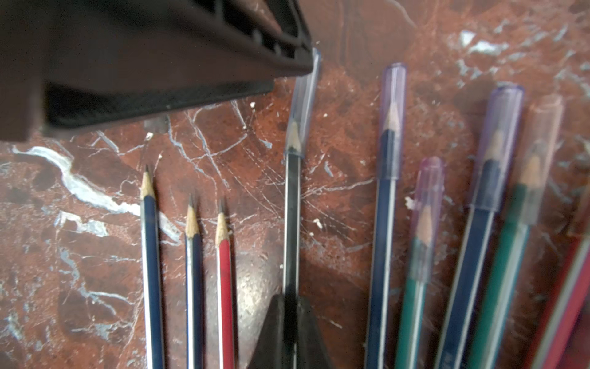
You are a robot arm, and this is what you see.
> Give me the range from the camera to point (105, 206). [mm]
117 millimeters.
> Does point (92, 275) appear closer to the camera than point (505, 138) in this picture? Answer yes or no.
No.
> How much is the distance from point (92, 260) to point (266, 345), in mm?
115 millimeters.
